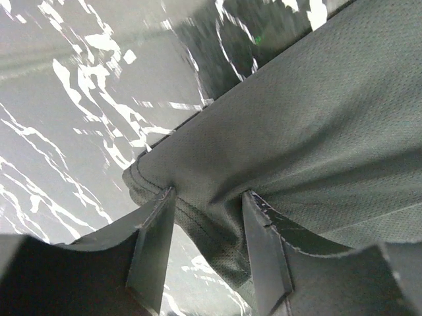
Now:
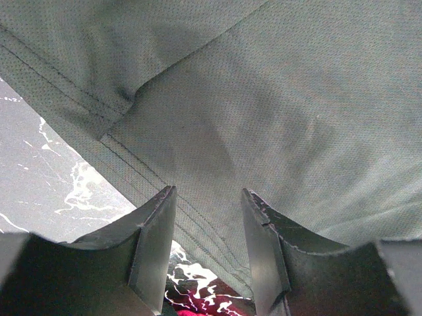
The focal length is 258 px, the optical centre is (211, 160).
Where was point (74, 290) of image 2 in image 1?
on the gripper
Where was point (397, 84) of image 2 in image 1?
out of view
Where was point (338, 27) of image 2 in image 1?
out of view
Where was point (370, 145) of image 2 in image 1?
out of view
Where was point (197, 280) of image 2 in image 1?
out of view
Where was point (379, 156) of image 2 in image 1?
out of view
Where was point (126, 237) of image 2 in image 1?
on the gripper
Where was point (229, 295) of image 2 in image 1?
out of view
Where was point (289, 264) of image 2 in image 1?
on the gripper
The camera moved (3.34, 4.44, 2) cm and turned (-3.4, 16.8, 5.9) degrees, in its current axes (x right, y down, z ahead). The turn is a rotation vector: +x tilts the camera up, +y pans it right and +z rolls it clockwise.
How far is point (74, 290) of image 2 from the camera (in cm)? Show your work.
In image 1: it moves with the camera, so can't triangulate
Depth ≈ 4.8 cm
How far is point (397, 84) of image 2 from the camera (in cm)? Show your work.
In image 1: out of view, so can't triangulate
Depth ≈ 13.8 cm
